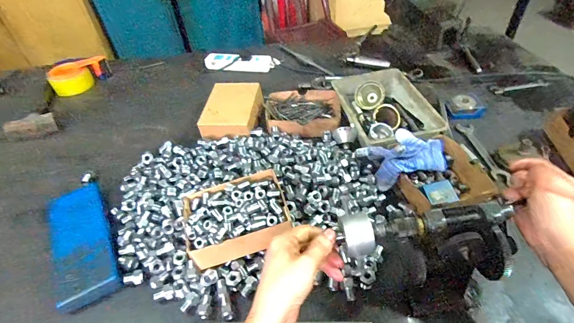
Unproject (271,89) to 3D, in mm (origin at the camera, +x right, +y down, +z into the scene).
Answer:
(-48, -219, 988)

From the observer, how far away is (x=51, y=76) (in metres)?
0.979

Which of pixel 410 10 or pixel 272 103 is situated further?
pixel 410 10

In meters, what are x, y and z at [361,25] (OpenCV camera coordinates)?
(0.488, -0.887, 2.112)

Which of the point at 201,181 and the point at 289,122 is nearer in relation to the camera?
the point at 201,181

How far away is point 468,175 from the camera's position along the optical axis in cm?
61.3

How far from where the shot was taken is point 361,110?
0.780 m

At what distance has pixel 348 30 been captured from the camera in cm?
210.9

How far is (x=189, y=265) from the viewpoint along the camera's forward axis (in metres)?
0.492

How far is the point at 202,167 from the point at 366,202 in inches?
13.43

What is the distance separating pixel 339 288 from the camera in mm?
476

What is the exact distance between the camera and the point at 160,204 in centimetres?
59.3

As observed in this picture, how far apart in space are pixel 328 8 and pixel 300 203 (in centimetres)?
175.2

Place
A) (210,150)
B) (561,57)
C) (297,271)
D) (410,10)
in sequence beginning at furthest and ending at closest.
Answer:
(561,57) > (410,10) > (210,150) > (297,271)

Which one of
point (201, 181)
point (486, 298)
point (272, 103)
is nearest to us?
point (486, 298)

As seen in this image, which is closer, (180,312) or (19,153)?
(180,312)

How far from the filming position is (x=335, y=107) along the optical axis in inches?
31.31

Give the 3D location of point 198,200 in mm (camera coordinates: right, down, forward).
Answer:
(-148, 65, 538)

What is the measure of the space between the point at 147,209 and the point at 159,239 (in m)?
0.068

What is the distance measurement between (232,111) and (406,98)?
415 millimetres

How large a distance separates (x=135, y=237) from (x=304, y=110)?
455 mm

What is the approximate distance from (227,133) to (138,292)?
1.193 feet

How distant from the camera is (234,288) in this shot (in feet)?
1.590
